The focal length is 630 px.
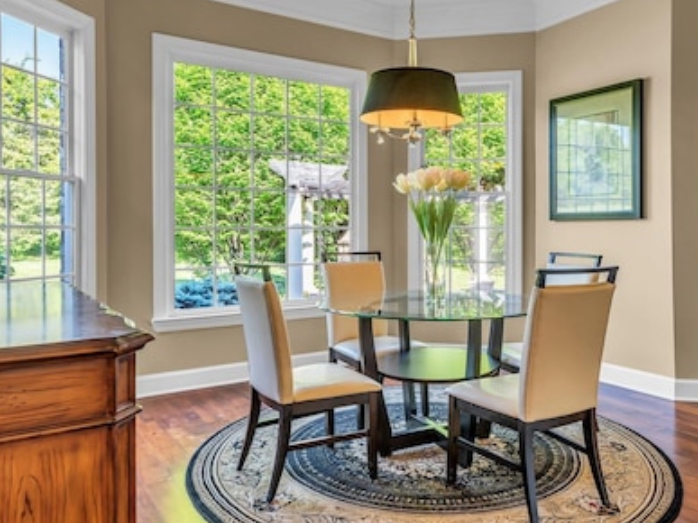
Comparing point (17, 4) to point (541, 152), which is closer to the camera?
point (17, 4)

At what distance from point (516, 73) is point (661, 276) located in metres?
1.93

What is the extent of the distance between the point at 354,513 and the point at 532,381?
87 centimetres

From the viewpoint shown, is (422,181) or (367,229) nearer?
(422,181)

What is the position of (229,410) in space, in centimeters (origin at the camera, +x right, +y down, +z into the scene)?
(-70, 88, 392)

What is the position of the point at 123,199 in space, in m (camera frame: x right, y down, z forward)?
(-1.42, -0.40, 4.13)

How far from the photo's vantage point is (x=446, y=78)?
2.79m

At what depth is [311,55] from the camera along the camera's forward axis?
15.6 ft

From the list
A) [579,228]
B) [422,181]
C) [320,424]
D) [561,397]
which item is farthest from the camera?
[579,228]

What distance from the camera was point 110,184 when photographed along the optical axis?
13.4ft

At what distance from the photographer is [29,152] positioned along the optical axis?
3.58 metres

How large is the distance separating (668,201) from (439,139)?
6.07 feet

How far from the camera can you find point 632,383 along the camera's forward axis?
13.8ft

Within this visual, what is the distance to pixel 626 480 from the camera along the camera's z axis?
2707 millimetres

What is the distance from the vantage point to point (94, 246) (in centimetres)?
392

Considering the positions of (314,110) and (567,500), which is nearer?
(567,500)

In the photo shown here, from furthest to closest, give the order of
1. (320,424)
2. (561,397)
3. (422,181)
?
(320,424) > (422,181) > (561,397)

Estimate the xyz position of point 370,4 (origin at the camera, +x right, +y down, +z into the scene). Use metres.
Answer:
(0.18, -2.05, 4.92)

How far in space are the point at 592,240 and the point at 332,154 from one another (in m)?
2.07

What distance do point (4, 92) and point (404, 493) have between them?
2.82 metres

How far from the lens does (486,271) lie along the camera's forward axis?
5.04 m

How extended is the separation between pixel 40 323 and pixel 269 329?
3.98ft

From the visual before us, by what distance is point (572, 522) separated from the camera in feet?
7.73
